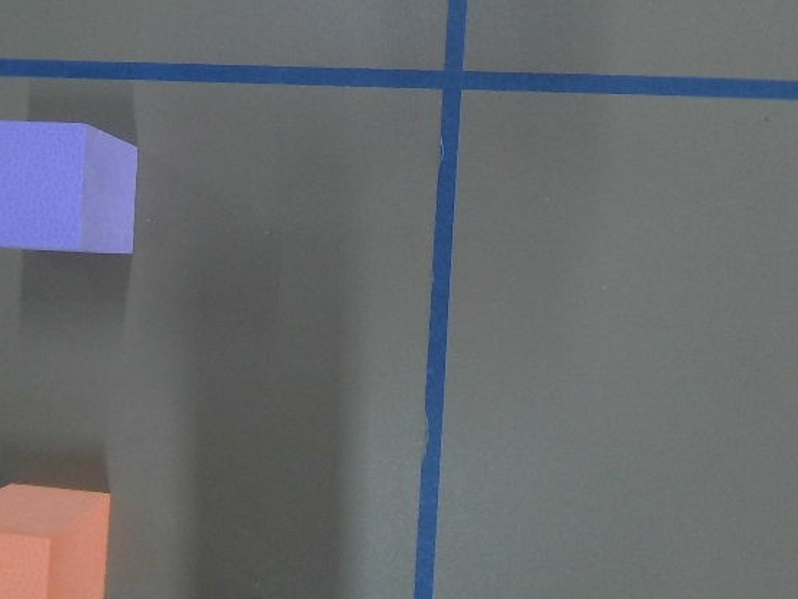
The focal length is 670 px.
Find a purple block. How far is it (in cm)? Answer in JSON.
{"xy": [51, 185], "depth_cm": 31.9}
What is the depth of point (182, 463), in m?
0.373
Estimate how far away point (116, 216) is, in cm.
35.5
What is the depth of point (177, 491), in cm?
37.3
